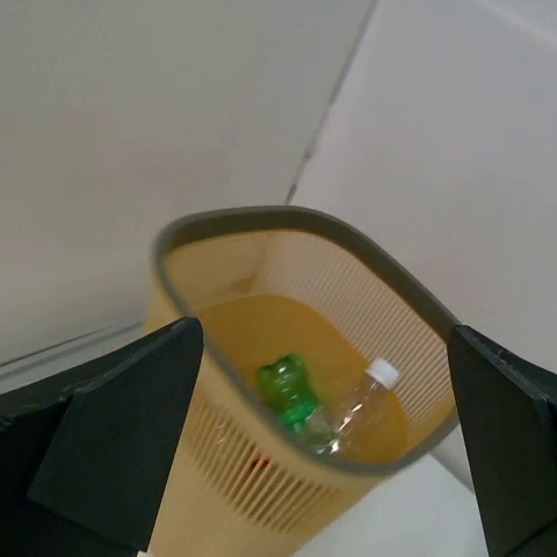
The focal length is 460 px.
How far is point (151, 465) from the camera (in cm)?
11.4
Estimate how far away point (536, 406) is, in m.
0.083
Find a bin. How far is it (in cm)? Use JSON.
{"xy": [250, 492], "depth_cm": 29.3}
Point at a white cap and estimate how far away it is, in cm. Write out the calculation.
Position in the image: (381, 370)
Endpoints: (371, 363), (396, 382)
Size in pixels = sqrt((396 - 371)^2 + (382 - 363)^2) = 31 px
Real size: about 3.1 cm
Distance from the camera = focal length * real size / size in pixels = 460 * 3.1 / 31 = 46.0 cm
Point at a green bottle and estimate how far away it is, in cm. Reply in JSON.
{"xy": [286, 389], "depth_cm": 50.4}
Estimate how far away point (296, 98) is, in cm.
60.9
